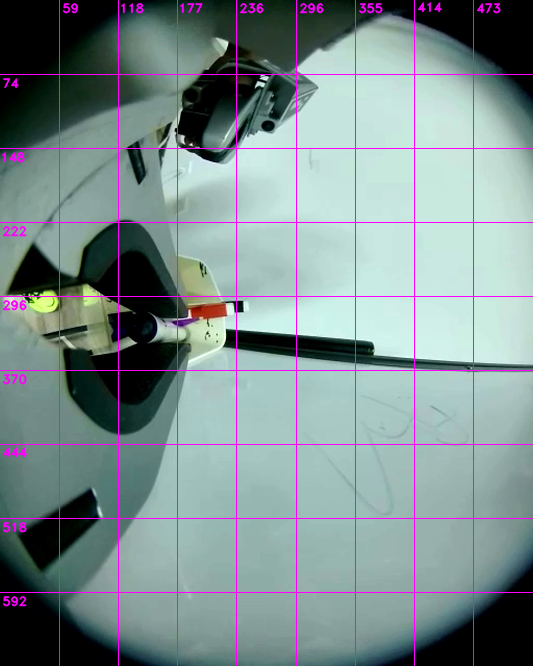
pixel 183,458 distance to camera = 46mm
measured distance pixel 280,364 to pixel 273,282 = 478mm
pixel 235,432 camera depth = 63mm
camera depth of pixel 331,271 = 492mm
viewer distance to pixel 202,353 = 161mm
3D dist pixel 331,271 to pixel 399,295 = 252mm
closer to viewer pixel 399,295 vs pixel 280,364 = Pixel 280,364
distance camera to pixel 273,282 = 566mm
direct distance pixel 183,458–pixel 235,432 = 24mm
